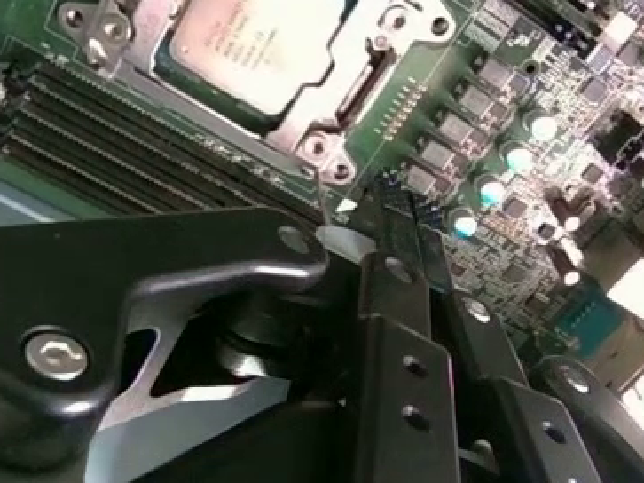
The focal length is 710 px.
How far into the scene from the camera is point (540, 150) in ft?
0.760

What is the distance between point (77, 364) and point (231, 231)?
0.039 meters

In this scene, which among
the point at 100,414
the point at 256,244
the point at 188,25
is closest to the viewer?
the point at 100,414

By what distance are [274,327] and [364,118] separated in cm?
13.2

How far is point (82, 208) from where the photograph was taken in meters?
0.243

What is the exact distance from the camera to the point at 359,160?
0.235 m

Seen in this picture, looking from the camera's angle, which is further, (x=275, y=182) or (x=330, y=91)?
(x=275, y=182)

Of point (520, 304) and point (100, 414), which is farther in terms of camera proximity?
point (520, 304)

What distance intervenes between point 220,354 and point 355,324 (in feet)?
0.071

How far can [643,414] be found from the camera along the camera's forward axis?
222 mm

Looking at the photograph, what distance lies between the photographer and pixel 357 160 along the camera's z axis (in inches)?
9.27

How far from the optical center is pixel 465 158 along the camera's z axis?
0.767 feet

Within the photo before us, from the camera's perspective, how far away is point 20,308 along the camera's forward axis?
0.075 meters

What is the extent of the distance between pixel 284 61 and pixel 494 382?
0.139m

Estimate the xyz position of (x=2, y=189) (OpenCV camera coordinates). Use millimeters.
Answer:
(-106, -17, 237)

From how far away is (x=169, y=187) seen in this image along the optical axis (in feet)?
0.784

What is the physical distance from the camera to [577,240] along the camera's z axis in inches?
9.78

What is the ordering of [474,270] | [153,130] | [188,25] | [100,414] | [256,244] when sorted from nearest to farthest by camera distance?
[100,414], [256,244], [188,25], [153,130], [474,270]

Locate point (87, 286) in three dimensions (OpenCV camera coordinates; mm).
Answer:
(-27, 5, 82)

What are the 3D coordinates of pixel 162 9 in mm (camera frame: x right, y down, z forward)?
(-46, -66, 206)

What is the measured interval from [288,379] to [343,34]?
5.03 inches

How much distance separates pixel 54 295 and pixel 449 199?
0.590ft

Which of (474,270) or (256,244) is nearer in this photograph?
(256,244)
